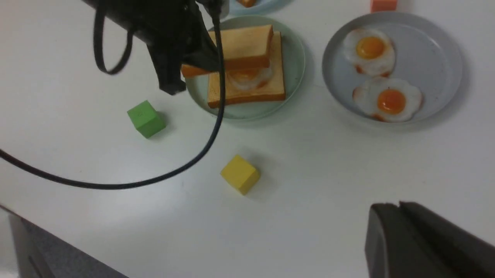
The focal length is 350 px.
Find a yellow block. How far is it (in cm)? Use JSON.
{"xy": [239, 173], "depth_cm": 45.3}
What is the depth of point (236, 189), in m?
0.463
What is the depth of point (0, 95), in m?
0.611
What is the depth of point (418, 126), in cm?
47.8
